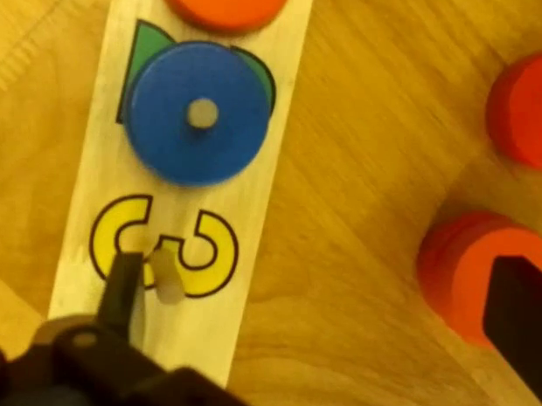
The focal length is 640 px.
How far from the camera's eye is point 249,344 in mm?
196

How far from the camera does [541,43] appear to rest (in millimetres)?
208

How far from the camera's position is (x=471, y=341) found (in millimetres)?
197

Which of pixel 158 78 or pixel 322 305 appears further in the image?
pixel 322 305

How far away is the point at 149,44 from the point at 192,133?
28 millimetres

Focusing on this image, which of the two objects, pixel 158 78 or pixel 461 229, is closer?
pixel 158 78

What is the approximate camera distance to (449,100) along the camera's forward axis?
203mm

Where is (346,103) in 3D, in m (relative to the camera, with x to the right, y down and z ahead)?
(0.022, -0.030, 0.194)

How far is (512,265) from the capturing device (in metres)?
0.158

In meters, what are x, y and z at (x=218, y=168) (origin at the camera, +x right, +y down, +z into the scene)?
(-0.014, -0.009, 0.166)

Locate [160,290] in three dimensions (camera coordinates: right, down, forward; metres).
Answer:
(-0.030, 0.024, 0.174)

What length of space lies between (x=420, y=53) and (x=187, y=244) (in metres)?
0.091

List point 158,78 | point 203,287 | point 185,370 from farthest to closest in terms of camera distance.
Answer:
point 203,287
point 158,78
point 185,370

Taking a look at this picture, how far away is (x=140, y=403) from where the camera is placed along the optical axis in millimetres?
90

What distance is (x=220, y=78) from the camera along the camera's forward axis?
16.1 cm

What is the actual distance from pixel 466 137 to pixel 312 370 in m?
0.086

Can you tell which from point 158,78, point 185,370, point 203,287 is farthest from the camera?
point 203,287

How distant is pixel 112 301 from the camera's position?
0.129 meters

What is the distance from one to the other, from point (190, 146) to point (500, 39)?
0.105 metres

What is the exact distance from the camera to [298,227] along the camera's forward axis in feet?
0.641

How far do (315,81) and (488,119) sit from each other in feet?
0.183

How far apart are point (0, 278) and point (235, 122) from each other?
80mm
